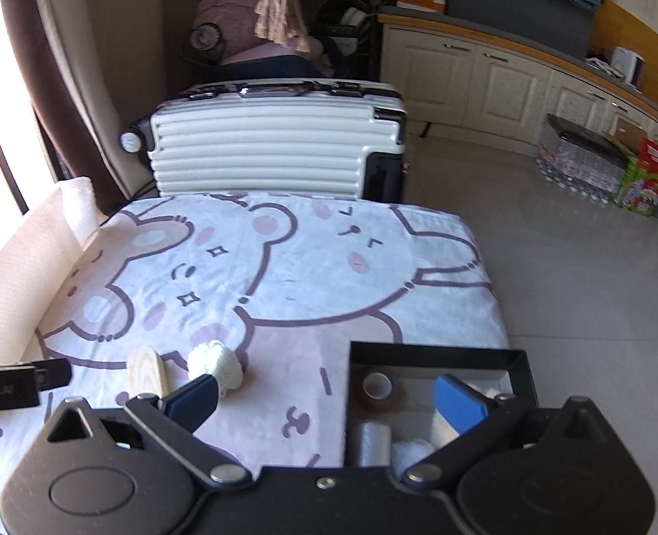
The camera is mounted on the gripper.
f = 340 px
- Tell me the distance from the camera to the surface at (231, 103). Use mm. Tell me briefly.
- The depth is 527 millimetres.
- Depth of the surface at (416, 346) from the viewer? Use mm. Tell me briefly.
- I'd estimate 321 millimetres.
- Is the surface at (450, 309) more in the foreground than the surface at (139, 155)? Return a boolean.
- True
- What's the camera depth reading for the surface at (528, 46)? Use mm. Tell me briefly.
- Looks like 944 millimetres.
